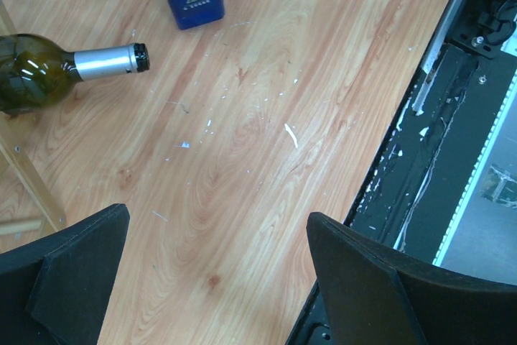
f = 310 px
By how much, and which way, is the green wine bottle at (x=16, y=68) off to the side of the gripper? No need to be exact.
left by 19 cm

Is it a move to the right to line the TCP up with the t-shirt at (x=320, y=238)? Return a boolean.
t-shirt not found

